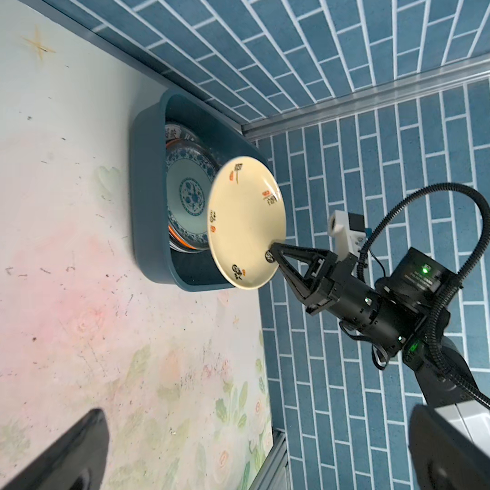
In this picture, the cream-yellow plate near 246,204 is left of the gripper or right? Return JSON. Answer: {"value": "left"}
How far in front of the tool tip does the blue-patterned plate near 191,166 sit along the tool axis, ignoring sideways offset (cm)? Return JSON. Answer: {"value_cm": 39.0}
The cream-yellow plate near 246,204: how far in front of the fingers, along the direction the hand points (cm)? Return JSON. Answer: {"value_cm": 30.2}
